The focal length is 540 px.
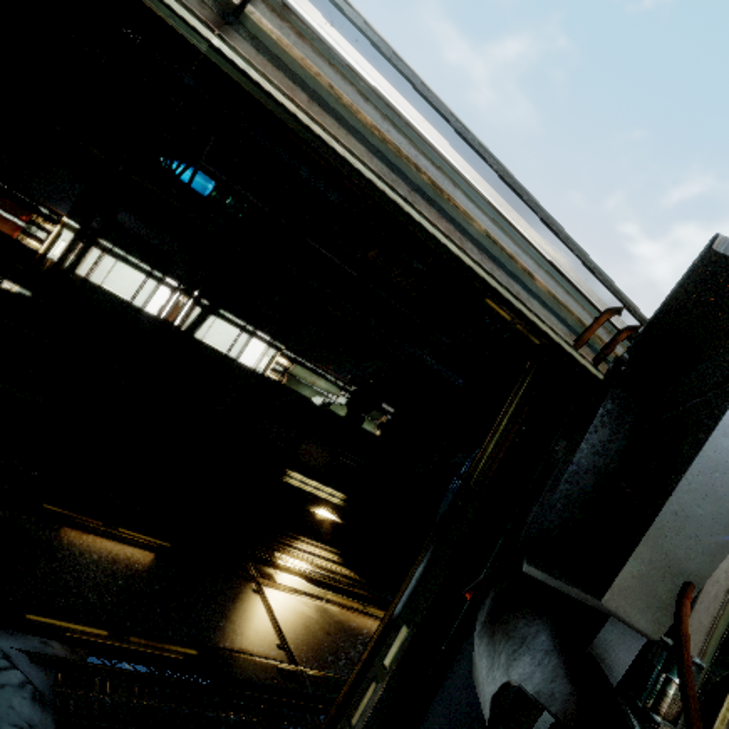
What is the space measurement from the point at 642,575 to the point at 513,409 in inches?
44.1

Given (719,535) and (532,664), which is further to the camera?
(532,664)

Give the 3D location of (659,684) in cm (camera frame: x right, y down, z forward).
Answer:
(65, 69, 120)

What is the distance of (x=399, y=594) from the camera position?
225cm

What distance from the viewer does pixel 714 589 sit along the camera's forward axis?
2.78 meters

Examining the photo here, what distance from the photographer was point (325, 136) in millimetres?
1385

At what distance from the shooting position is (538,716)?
1.38 metres

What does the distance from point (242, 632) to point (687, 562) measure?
5334 millimetres

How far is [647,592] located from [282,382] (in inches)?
374

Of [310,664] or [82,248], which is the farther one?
[82,248]

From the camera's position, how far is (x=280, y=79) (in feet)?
4.79

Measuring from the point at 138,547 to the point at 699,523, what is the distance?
6007mm

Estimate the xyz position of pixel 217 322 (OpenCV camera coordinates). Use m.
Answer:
(-2.56, -0.80, 9.59)

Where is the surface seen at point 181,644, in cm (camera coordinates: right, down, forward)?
(-149, 229, 480)

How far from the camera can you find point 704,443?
0.95 m

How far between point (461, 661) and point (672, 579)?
1130 millimetres

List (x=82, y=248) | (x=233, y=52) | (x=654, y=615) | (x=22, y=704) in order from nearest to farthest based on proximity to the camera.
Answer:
(x=654, y=615), (x=233, y=52), (x=22, y=704), (x=82, y=248)

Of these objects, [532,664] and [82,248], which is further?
[82,248]

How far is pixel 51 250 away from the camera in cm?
823

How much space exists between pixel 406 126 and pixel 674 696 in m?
1.90

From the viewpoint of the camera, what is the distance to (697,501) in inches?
39.0

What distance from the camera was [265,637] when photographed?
572 cm

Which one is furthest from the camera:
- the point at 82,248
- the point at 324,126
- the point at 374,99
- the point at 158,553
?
the point at 82,248
